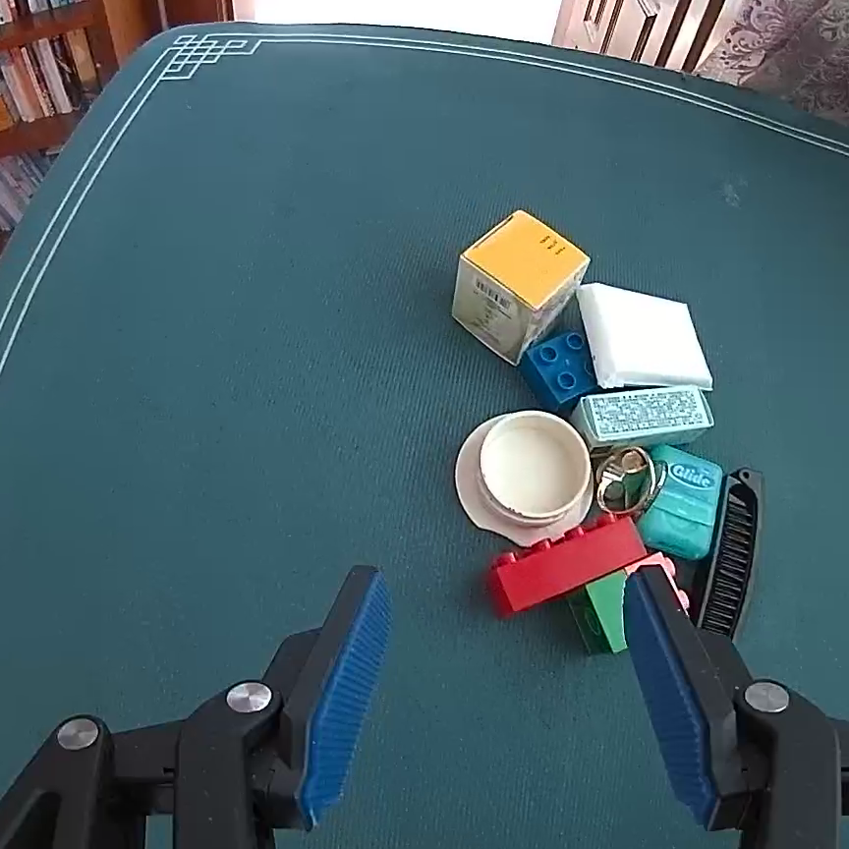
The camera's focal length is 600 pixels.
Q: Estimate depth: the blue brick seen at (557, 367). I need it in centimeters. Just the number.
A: 28.4
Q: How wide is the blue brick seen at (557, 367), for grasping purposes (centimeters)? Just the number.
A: 3.3
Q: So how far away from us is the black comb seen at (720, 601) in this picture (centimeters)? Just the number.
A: 25.9
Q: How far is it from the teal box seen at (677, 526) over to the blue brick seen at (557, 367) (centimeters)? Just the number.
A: 9.3
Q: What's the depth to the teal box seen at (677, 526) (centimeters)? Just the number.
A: 26.6
